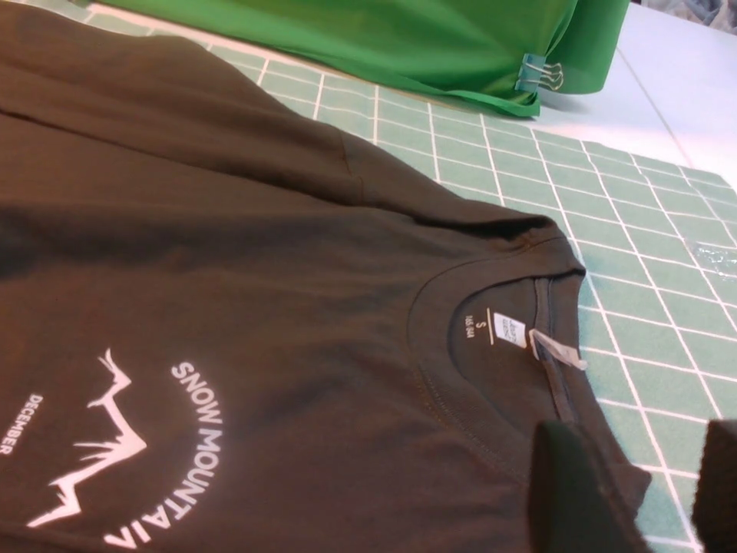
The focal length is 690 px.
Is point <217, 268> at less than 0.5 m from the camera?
yep
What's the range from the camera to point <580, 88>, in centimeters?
72.6 cm
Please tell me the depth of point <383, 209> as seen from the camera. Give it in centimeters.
45.7 cm
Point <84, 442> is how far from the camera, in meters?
0.266 m
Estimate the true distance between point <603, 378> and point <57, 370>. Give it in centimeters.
28.5 cm
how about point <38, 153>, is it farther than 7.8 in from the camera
yep
